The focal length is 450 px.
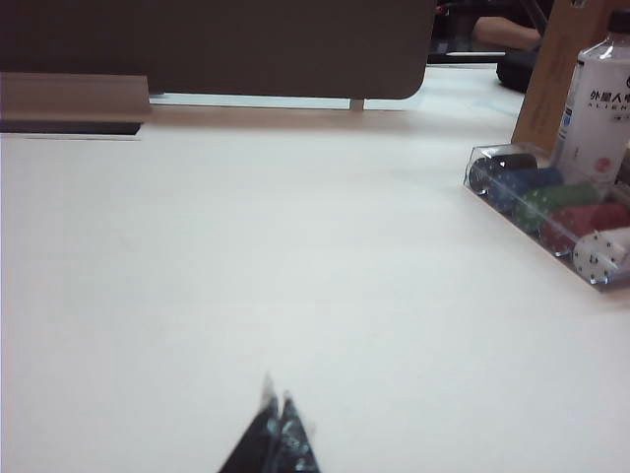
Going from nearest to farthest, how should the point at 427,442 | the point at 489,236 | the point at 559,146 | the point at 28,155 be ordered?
the point at 427,442 → the point at 489,236 → the point at 559,146 → the point at 28,155

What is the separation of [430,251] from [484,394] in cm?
15.3

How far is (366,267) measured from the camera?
1.233 ft

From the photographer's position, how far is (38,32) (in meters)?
0.630

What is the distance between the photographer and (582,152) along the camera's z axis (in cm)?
44.1

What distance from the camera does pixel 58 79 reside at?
2.097 ft

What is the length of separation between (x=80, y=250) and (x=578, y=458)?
0.380 metres

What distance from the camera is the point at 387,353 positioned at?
0.296 m

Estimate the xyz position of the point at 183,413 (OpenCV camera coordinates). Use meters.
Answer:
(-0.076, 0.099, 0.251)

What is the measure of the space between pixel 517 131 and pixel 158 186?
48.0 cm

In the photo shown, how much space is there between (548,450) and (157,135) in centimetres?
55.6

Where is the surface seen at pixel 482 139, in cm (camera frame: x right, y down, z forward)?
(23.8, -14.0, 65.9)

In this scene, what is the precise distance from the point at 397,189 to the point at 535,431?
301 mm

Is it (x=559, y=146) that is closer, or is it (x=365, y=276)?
(x=365, y=276)

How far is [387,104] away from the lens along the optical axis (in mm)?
781

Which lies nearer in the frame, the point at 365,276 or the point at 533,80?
the point at 365,276

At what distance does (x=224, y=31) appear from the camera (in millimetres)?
653

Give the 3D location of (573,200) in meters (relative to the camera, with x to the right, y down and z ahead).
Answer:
(0.236, -0.032, 0.420)

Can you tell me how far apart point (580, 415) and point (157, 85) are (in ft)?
2.217

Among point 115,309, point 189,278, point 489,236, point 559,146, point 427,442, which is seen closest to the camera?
point 427,442

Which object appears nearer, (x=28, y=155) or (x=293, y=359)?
(x=293, y=359)

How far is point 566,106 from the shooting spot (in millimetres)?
447

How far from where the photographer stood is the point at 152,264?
0.364 metres
